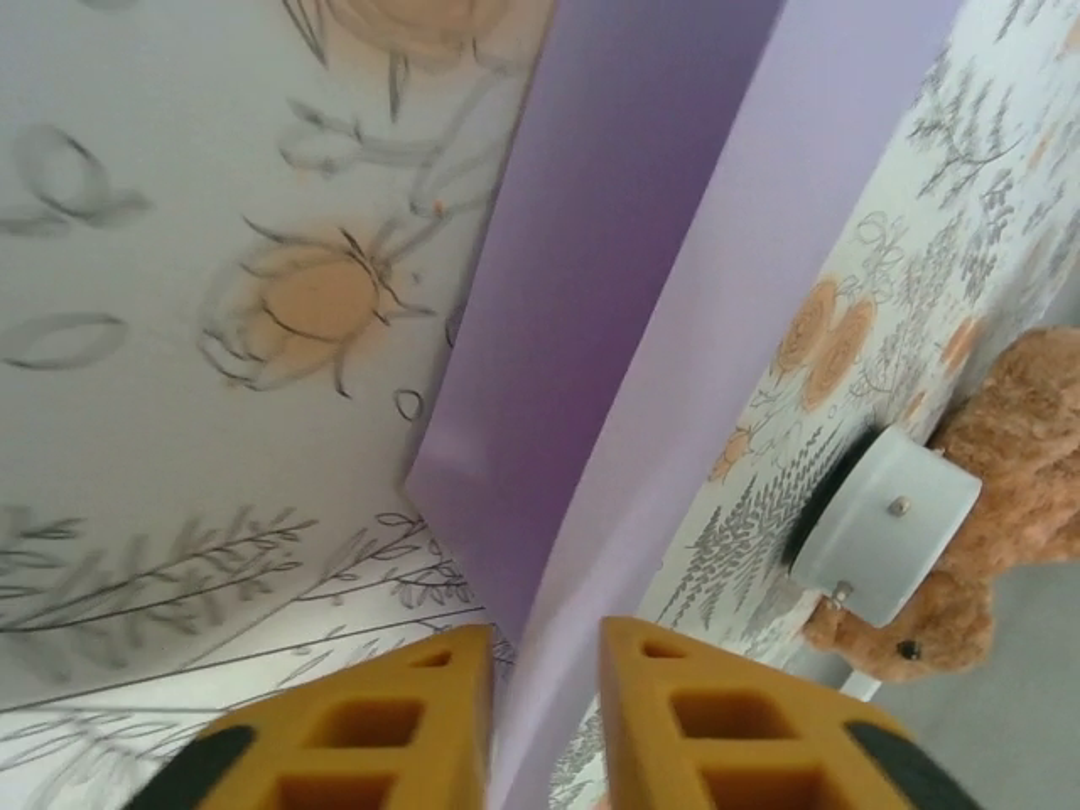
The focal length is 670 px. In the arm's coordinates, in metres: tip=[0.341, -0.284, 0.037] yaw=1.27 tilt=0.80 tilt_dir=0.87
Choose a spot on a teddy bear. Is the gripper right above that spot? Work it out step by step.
Teddy bear: at (1015, 434)
Going straight down, the gripper lands at: (433, 544)
Error right in the image ≈ 0.350 m
Error up in the image ≈ -0.184 m, after correcting for the viewing angle (in raw pixels, the point is above the landing spot)
Image right, in the arm's axes = (cos(yaw), sin(yaw)) = (cos(1.27), sin(1.27)) = (0.296, 0.955)
Image up, in the arm's axes = (-sin(yaw), cos(yaw)) = (-0.955, 0.296)
Move = error right · image right + error up · image up = 0.350 · (0.296, 0.955) + (-0.184) · (-0.955, 0.296) = (0.279, 0.280) m
Goal = tip + move = (0.341, -0.284) + (0.279, 0.280) = (0.620, -0.004) m
Distance to move = √(0.279² + 0.280²) = 0.395 m
Lined up (within 0.02 m)? 0.395 ≥ 0.02, so no
